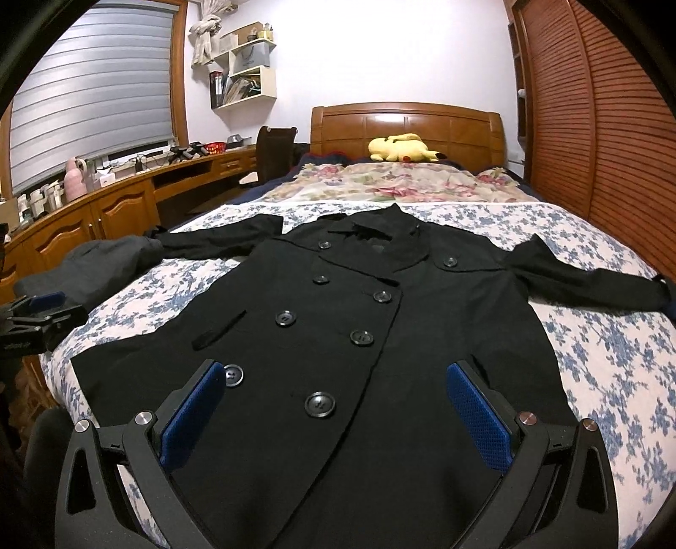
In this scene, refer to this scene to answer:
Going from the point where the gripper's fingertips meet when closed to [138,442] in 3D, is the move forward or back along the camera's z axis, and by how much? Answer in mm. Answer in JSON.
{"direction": "back", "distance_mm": 78}

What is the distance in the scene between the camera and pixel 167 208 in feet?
3.919

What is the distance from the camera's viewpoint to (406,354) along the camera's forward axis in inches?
9.08

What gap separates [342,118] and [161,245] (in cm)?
161.7

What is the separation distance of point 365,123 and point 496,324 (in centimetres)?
176.3

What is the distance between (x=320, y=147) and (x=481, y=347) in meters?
1.855

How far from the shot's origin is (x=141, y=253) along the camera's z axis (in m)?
0.472

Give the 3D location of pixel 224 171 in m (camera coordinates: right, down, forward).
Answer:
(-0.701, -0.768, 1.526)

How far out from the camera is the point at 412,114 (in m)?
1.437

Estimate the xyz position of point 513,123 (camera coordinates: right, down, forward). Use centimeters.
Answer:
(128.3, -115.2, 123.9)

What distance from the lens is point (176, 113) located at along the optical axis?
4.458ft

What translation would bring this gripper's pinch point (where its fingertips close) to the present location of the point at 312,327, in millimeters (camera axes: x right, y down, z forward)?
(-20, 4, 136)

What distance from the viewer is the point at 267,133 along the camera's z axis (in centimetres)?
116.7

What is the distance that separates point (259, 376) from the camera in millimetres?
216

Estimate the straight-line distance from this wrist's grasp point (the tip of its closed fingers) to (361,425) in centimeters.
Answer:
8.0

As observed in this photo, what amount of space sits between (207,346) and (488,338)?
0.292m

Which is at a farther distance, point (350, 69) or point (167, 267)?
point (350, 69)

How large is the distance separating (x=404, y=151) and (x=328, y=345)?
5.000ft

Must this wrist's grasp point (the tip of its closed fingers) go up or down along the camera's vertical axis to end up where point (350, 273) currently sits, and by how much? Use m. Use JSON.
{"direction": "up", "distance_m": 0.055}

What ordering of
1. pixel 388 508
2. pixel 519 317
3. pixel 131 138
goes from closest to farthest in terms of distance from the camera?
pixel 388 508
pixel 519 317
pixel 131 138

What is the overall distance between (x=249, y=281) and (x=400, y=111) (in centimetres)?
172.8

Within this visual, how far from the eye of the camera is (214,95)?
156.8 cm

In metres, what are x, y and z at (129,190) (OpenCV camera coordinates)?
(-0.930, -0.452, 0.897)

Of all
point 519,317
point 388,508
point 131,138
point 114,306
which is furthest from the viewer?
point 131,138

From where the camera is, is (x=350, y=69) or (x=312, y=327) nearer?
(x=312, y=327)

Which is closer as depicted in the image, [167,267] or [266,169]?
[167,267]

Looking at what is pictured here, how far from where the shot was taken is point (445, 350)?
228mm
